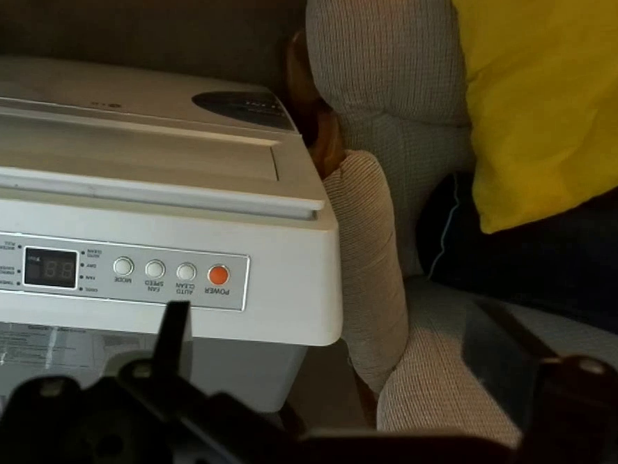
Side to side, the width of the dark display @ x=50, y=267 is about 4 cm.
